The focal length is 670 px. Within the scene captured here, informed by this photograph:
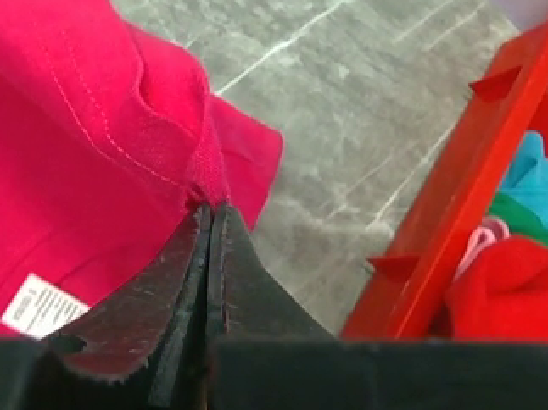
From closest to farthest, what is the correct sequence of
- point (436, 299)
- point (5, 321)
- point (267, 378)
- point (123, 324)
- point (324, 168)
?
point (267, 378) → point (123, 324) → point (5, 321) → point (436, 299) → point (324, 168)

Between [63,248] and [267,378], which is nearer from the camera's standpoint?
[267,378]

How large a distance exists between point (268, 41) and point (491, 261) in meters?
0.177

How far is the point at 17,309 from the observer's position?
30.3 cm

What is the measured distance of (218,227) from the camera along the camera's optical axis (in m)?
0.128

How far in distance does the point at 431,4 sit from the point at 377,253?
176mm

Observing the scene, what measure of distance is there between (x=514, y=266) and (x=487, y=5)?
0.772ft

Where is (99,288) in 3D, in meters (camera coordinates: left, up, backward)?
(0.084, -0.040, -0.322)

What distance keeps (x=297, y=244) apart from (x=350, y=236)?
0.036 m

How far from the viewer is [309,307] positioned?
38.1 centimetres

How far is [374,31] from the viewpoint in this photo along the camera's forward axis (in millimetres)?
423

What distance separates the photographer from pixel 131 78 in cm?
18.7

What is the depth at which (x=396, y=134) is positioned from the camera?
423 mm

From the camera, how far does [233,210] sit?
14.2 cm

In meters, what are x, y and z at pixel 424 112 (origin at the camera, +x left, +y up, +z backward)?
(-0.098, 0.061, -0.436)

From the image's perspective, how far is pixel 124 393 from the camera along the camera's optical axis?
0.044m

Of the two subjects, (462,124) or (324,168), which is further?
(462,124)

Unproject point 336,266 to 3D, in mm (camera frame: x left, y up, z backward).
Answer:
(-36, -35, -392)

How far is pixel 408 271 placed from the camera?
1.191ft

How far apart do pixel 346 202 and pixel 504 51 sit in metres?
0.164

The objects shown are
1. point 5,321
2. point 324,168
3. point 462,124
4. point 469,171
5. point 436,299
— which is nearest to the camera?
point 5,321

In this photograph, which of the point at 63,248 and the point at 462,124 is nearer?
the point at 63,248

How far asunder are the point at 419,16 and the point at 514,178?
0.123 m
